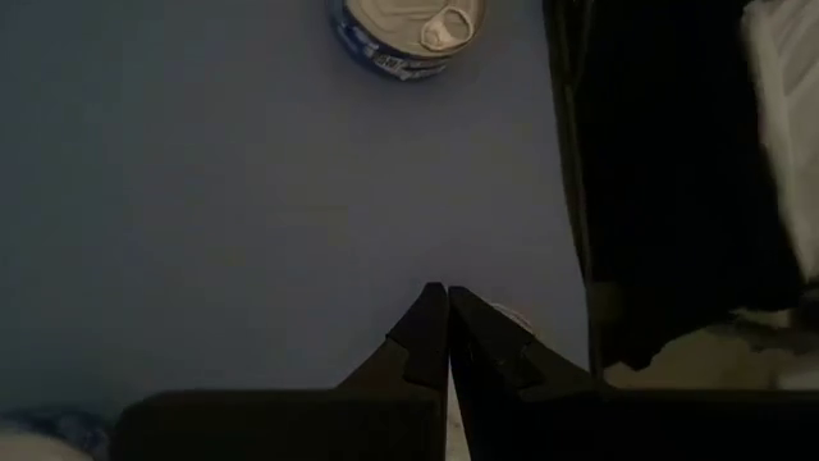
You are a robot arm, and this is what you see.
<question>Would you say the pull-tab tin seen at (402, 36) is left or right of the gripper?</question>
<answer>left</answer>
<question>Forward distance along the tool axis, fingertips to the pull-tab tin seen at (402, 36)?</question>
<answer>around 132 mm</answer>
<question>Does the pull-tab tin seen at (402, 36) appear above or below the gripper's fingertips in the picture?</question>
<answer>above</answer>
